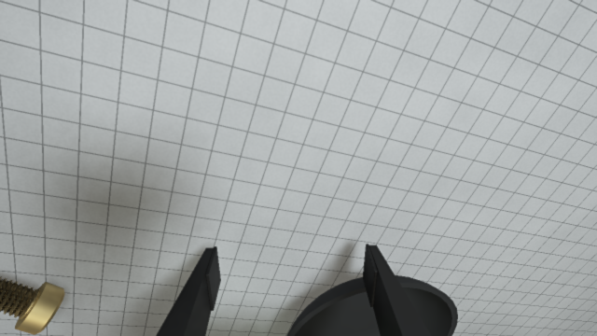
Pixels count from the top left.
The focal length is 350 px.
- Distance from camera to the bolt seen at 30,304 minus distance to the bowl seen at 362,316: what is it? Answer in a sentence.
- That's about -2.2 inches.
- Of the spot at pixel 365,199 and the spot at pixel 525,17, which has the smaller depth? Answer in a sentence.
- That would be the spot at pixel 525,17.
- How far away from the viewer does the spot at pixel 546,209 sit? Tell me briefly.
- Roughly 6.8 inches.
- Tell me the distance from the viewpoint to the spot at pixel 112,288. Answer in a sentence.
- It's 6.1 inches away.
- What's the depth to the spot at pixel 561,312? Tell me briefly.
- 9.2 inches, roughly.
